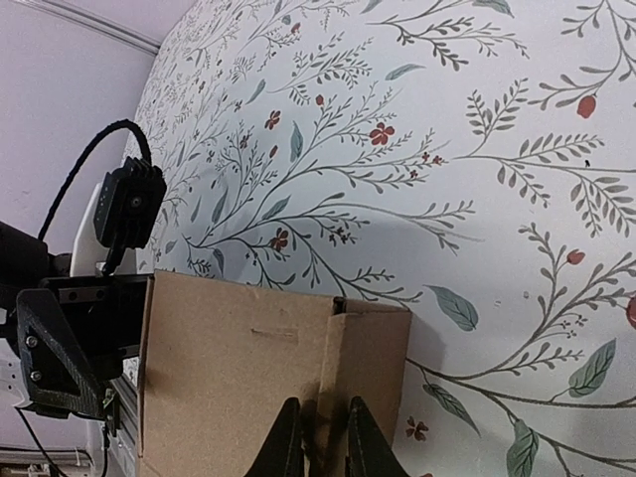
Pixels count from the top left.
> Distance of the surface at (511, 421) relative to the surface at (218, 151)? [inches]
I'd say 11.6 in.
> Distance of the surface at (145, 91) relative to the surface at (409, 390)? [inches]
I'd say 31.0 in.
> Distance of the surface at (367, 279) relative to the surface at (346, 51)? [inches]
I'd say 5.9 in.
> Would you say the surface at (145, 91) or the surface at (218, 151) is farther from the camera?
The more distant is the surface at (145, 91).
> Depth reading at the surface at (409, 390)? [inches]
5.2 in, roughly.
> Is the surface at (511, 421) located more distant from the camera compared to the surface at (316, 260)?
no
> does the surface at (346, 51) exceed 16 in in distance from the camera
no
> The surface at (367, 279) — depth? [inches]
Close to 6.2 in.
